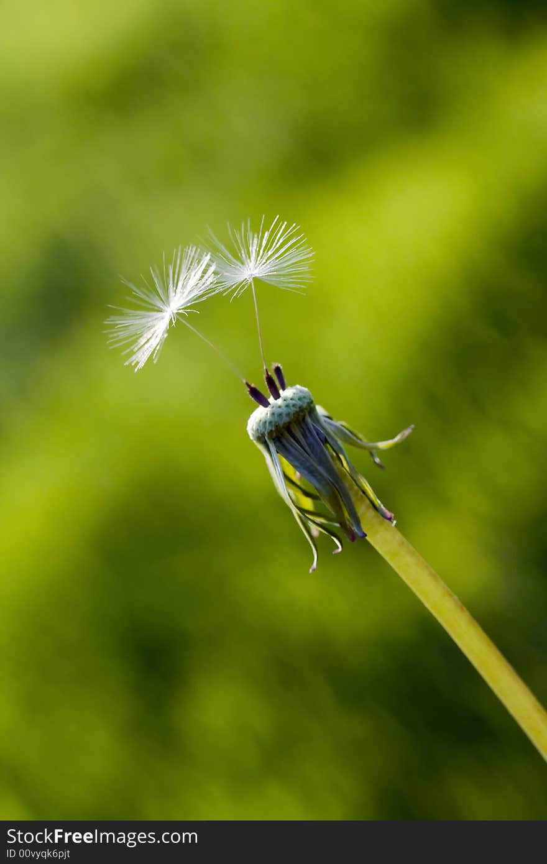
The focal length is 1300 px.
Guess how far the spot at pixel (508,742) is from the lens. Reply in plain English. From where the picture was taken, the spot at pixel (508,742) is about 0.171 meters away.
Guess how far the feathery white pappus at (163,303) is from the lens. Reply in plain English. From where the picture was taken, the feathery white pappus at (163,303) is about 0.141 meters away.
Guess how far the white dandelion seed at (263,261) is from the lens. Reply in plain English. From where the picture was taken, the white dandelion seed at (263,261) is about 0.141 meters away.
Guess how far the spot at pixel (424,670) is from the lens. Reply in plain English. From where the picture was taken, the spot at pixel (424,670) is about 0.176 meters away.
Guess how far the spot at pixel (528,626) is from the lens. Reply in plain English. From where the picture was taken, the spot at pixel (528,626) is about 0.176 meters away.
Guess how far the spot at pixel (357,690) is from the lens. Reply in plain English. From where the picture was taken, the spot at pixel (357,690) is about 0.179 meters away.
